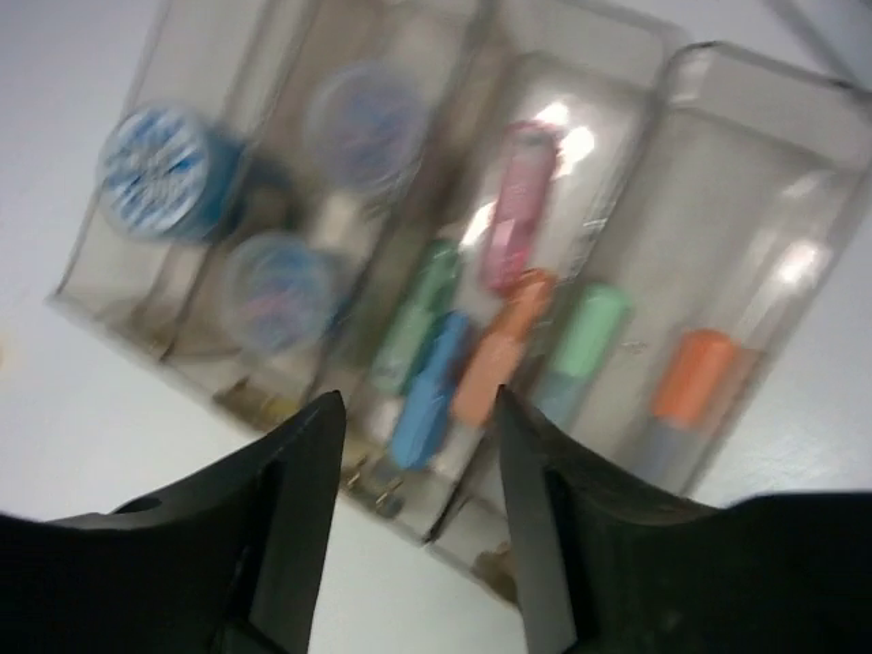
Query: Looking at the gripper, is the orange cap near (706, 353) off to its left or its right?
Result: Right
